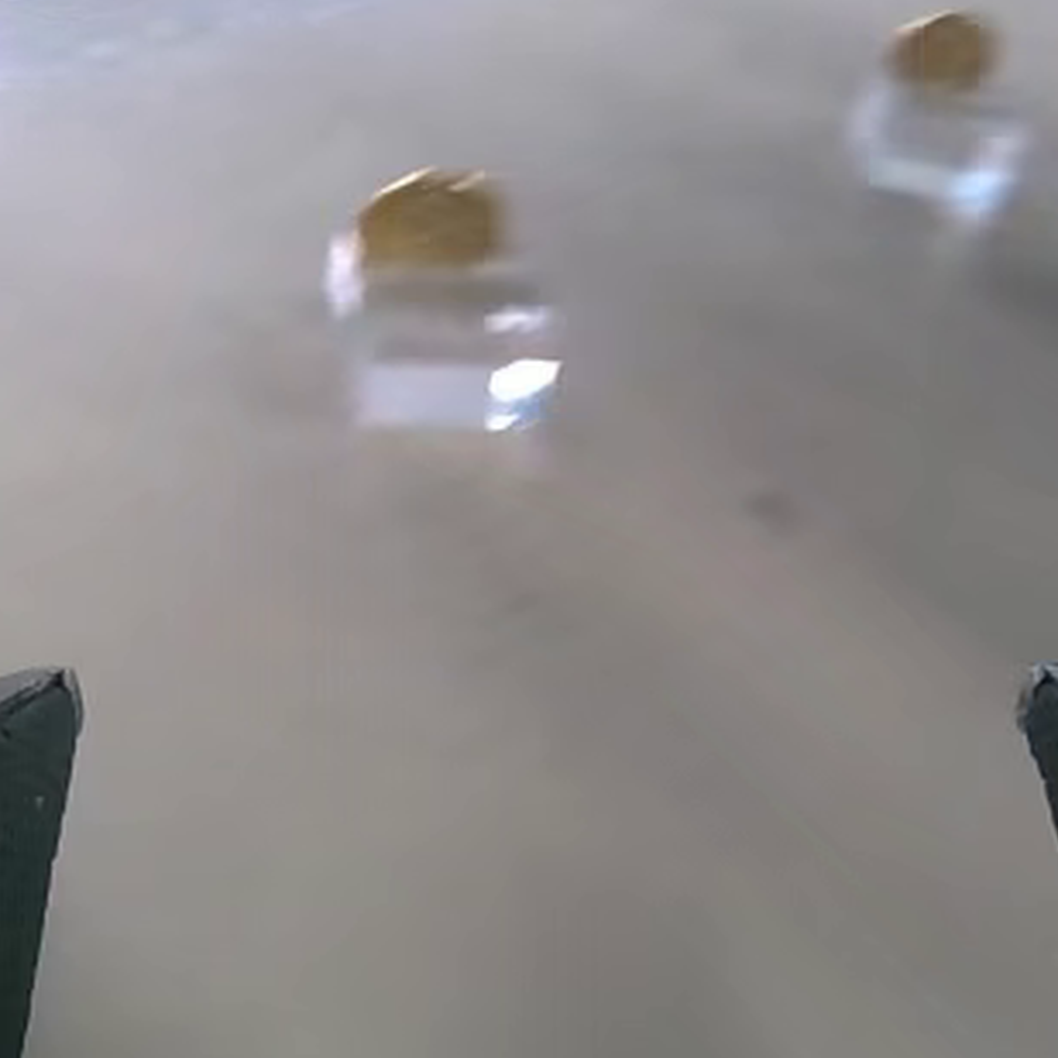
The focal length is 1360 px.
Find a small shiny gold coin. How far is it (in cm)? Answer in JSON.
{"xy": [434, 218], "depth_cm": 21.6}
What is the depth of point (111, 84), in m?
0.281
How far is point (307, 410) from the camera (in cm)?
21.1
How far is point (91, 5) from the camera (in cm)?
30.7
